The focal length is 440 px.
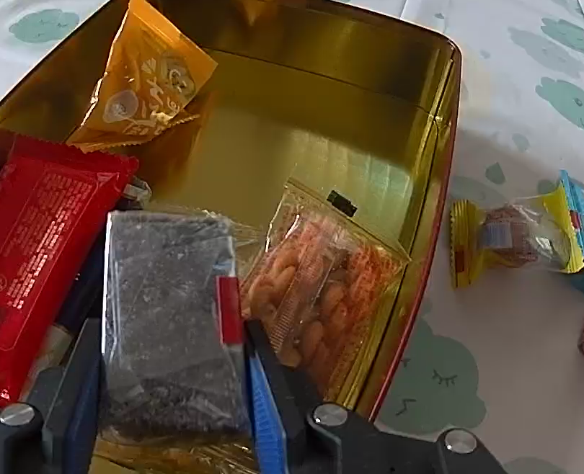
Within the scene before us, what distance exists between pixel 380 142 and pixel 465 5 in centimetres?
17.8

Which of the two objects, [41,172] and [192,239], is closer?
[192,239]

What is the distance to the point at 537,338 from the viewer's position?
0.17 meters

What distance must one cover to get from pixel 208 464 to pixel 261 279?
6.3 cm

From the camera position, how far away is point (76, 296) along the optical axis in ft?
0.48

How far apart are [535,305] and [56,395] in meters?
0.19

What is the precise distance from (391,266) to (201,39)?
171 mm

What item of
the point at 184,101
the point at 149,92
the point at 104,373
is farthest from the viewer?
the point at 184,101

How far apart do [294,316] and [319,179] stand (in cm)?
8.0

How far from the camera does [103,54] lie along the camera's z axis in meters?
0.20

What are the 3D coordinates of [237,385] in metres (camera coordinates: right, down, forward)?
(-0.012, 0.036, 0.102)

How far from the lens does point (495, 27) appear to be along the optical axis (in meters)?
0.28

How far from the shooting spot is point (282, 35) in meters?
0.22

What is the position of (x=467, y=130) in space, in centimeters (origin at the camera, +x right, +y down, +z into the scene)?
(9.8, -5.4, 22.4)

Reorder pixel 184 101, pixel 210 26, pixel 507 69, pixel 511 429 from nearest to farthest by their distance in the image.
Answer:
pixel 511 429 < pixel 184 101 < pixel 210 26 < pixel 507 69

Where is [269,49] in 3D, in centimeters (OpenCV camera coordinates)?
(-0.9, -10.3, 23.0)

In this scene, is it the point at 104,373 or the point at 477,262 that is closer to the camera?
the point at 104,373

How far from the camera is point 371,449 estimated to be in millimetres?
74

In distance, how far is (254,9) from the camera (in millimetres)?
209

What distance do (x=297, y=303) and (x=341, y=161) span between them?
3.50 inches

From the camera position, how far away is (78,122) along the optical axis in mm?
207

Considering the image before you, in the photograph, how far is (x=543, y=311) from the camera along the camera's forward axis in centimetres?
17.5

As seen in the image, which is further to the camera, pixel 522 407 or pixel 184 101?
pixel 184 101
